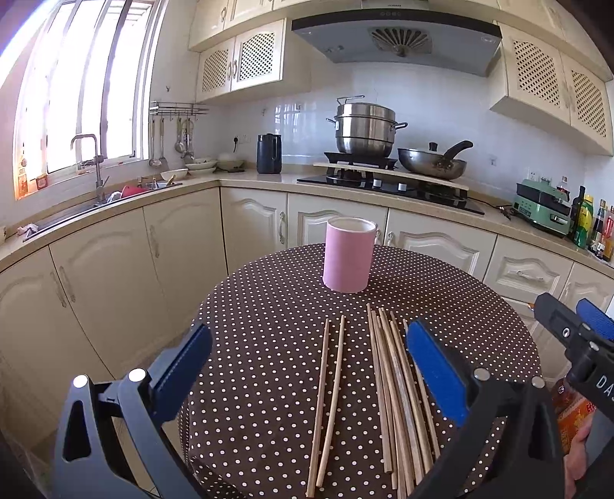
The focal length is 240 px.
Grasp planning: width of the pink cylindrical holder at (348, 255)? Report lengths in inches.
Just about 3.1 in.
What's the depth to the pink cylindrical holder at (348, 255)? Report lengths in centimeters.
I'd say 36.4 cm.
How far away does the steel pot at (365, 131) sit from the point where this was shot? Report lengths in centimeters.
It's roughly 87.2 cm from the lens.
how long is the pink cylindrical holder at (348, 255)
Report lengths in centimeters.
13.6 cm, roughly.
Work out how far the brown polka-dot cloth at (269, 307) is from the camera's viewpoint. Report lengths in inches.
It's roughly 13.7 in from the lens.
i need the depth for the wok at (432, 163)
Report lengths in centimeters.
Close to 76.4 cm.
